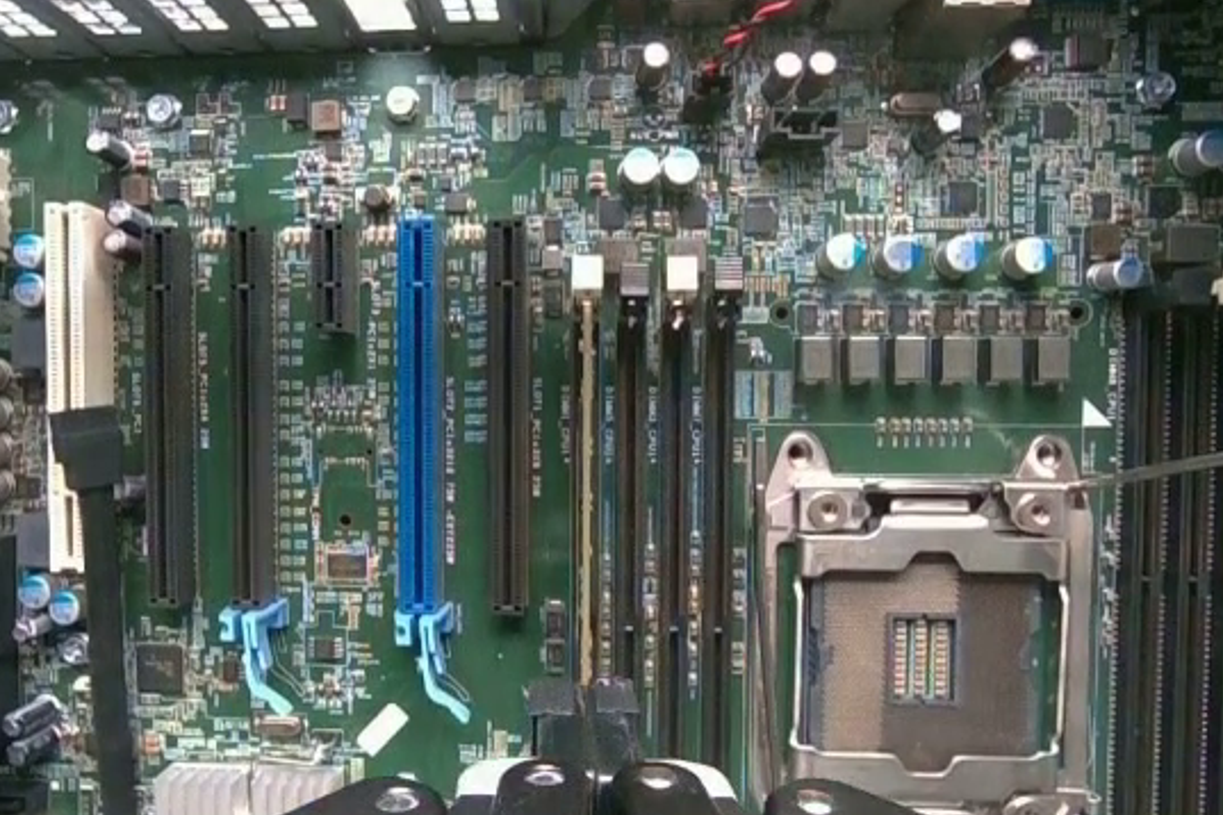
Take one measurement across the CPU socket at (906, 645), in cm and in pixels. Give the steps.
Physical size ≈ 7.7 cm
Edges: (754, 644), (1089, 648)
Size in pixels = sqrt((1089 - 754)^2 + (648 - 644)^2) = 335 px
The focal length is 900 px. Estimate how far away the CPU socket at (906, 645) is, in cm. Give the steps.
Depth = focal length * physical size / size in pixels = 900 * 7.7 / 335 = 20.7 cm
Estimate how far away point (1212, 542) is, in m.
0.20
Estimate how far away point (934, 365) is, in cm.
20.4
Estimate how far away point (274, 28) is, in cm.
20.3
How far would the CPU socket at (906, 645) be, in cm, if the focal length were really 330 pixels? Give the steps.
Depth = focal length * physical size / size in pixels = 330 * 7.7 / 335 = 7.6 cm
